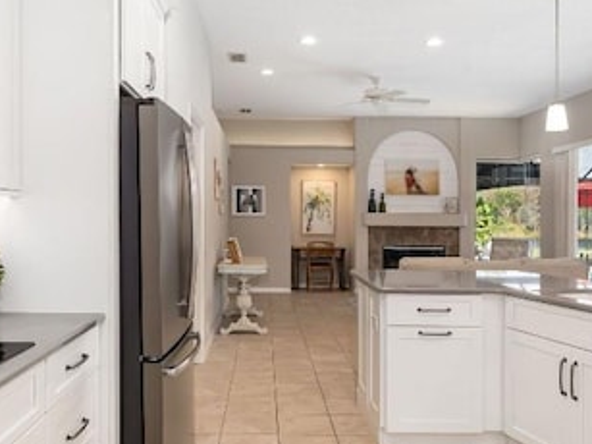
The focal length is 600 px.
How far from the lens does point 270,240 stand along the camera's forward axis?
33.8 ft

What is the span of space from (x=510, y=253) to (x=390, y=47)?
445 cm

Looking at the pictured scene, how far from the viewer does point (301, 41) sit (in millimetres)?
5446

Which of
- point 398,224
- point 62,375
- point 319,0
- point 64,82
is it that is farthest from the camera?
point 398,224

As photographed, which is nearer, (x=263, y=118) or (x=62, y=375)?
(x=62, y=375)

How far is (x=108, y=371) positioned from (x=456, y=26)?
13.1ft

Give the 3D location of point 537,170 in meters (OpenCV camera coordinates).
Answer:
(3.66, -0.78, 8.96)

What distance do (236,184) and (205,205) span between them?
4932 mm

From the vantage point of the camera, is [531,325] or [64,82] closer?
[64,82]

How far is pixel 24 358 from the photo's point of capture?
1.66m

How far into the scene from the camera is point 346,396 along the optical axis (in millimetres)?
4180

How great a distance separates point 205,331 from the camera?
5195 mm

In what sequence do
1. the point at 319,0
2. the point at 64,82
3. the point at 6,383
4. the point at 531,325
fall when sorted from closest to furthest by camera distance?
the point at 6,383
the point at 64,82
the point at 531,325
the point at 319,0

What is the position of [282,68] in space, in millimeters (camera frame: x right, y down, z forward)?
(-133, -1643, 6452)

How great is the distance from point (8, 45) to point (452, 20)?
3606 mm

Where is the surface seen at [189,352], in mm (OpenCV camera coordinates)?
(-469, 582, 2719)

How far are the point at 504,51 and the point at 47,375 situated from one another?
5.15 m

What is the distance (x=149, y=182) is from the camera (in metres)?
2.34

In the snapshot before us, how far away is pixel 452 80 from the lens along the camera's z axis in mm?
6981

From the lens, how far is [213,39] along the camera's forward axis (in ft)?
17.8

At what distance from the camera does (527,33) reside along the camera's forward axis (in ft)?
16.6

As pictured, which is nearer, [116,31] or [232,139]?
[116,31]

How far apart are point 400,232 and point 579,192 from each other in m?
2.83
